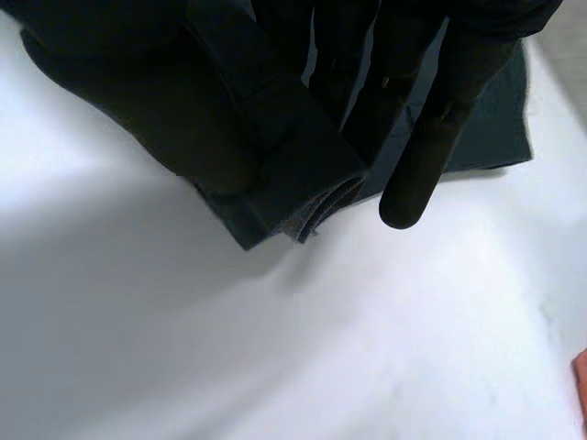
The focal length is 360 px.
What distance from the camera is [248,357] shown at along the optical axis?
169 millimetres

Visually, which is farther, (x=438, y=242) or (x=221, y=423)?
(x=438, y=242)

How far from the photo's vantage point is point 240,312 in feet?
0.57

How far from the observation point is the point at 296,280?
0.646 feet

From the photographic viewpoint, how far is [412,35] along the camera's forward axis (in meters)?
0.11

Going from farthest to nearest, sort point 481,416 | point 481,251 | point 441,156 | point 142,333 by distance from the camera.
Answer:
point 481,251, point 481,416, point 142,333, point 441,156

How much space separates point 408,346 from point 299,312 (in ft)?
0.26

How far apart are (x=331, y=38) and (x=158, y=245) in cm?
11.4

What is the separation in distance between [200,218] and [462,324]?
7.70 inches

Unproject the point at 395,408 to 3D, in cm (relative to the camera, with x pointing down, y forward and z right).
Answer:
(10.7, 20.1, 5.9)

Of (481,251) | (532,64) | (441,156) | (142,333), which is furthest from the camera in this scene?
(532,64)

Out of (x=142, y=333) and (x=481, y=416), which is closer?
(x=142, y=333)

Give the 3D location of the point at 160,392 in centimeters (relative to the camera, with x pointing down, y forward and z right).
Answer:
(7.1, 14.6, -5.3)

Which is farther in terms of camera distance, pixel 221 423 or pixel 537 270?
pixel 537 270

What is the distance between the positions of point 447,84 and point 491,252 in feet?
0.77

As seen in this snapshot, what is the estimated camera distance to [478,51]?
0.10 m

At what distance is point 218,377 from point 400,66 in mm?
144

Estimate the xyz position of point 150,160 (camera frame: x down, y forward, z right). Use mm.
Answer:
(-28, 179, -69)

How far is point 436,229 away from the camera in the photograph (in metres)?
0.27

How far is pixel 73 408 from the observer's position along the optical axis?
130 mm

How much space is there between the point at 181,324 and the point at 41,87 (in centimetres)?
12.6

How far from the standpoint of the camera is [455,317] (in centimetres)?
25.1

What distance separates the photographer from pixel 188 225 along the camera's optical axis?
17.7 cm
